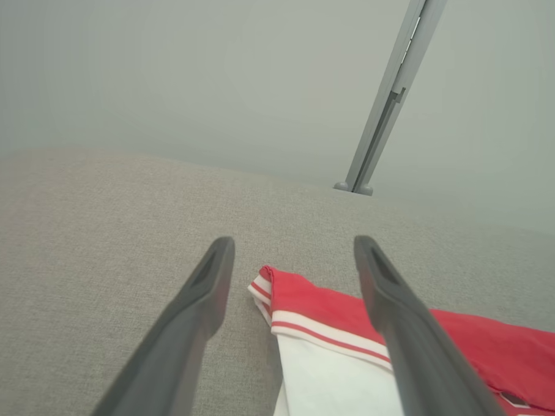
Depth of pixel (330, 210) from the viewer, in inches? around 16.8in
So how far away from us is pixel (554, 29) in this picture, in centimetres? around 56.9cm
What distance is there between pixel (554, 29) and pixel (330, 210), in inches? around 25.7in
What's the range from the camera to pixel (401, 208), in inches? around 18.7in
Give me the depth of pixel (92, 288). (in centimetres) around 25.8cm
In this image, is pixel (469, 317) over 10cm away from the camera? yes
